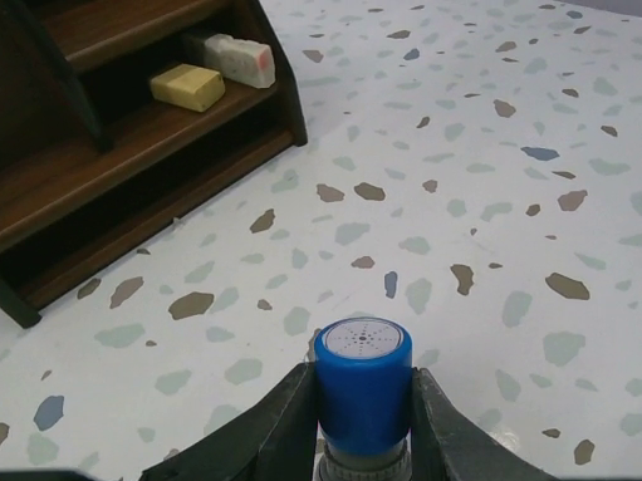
**Question:** In the picture, if the blue-grey sharpener at (x=363, y=387) slid a little to the left, would the sideways gap between the blue-grey sharpener at (x=363, y=387) and the tan eraser at (x=187, y=86) widen?
**Answer:** no

**Question:** If someone who confuses left with right were asked to point at the object on the right here, which would they point at, the tan eraser at (x=187, y=86) or the blue-grey sharpener at (x=363, y=387)?
**Answer:** the tan eraser

**Question:** Should a rope on the organiser at (x=109, y=157) be pulled rightwards to centre it in the frame?
**Answer:** yes

